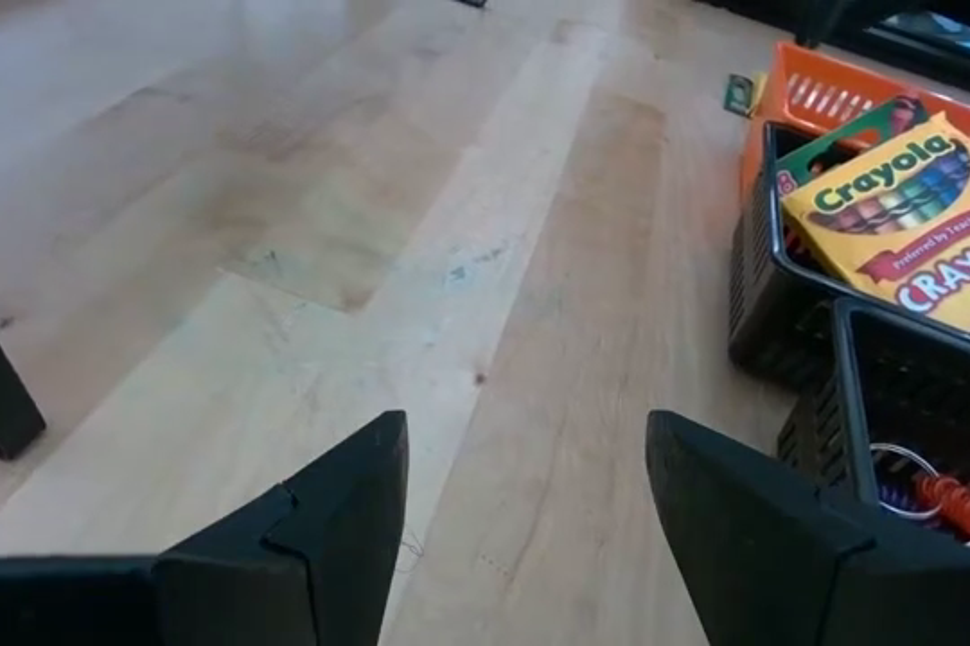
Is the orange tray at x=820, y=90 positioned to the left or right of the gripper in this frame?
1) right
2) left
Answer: 1
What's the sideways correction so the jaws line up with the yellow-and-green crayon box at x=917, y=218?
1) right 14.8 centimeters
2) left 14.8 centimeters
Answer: 1
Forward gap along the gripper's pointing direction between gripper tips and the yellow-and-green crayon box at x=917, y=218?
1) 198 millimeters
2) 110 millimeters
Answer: 2
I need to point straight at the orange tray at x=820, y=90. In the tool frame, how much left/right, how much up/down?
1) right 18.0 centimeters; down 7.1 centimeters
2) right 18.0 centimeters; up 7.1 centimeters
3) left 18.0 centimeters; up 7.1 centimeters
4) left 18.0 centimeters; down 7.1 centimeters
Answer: 2
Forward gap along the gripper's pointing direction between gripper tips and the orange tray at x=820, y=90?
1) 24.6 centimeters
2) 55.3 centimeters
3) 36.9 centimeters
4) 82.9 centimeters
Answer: 1
